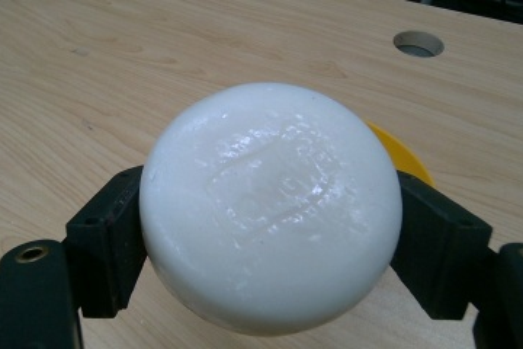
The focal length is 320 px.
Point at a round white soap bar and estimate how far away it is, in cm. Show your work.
Position in the image: (270, 201)
Opposite edges: (141, 209), (400, 209)
Span in the image = 400 - 141 = 259 px
Physical span ≈ 6.2 cm
Depth = focal length * physical span / span in the image = 320 * 6.2 / 259 = 7.7 cm
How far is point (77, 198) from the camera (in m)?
0.239
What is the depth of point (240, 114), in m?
0.082
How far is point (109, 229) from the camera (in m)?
0.069
